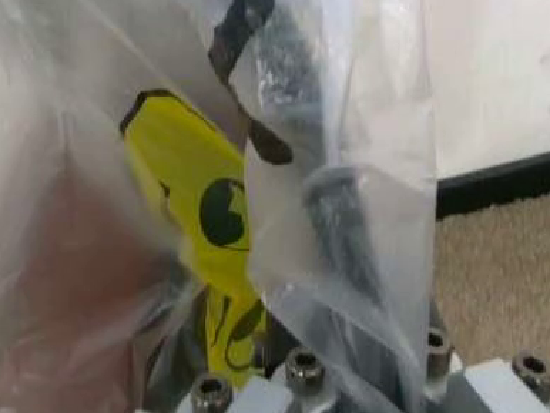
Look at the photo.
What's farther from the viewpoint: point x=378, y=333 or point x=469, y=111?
I'd go with point x=469, y=111.
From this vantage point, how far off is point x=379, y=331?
Somewhere near 91 millimetres.
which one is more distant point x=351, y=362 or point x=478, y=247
Point x=478, y=247 lies farther out.
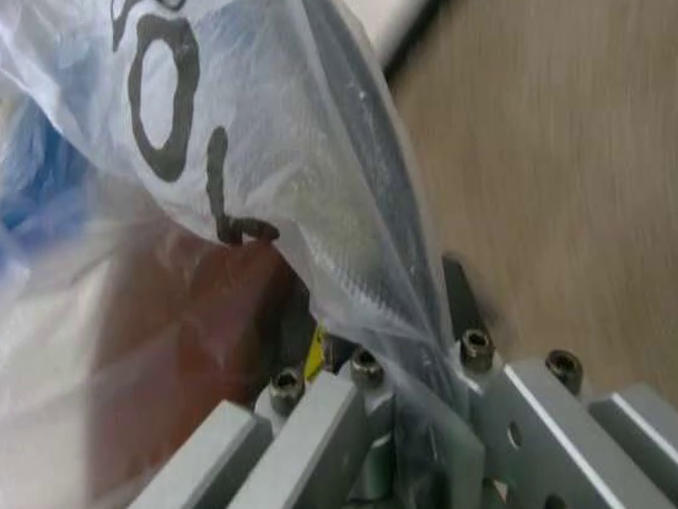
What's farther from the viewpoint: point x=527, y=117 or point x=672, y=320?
I'd go with point x=527, y=117.
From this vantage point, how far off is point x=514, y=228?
Somewhere near 385 millimetres.
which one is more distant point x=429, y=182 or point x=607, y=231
Point x=429, y=182 lies farther out.
